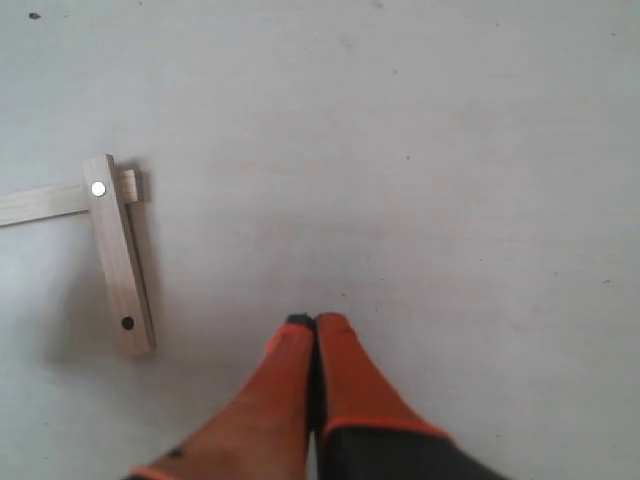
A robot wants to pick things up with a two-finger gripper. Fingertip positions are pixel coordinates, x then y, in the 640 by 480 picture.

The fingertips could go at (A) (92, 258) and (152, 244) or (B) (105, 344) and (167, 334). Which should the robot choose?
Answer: A

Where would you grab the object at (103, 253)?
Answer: [[88, 259], [158, 250]]

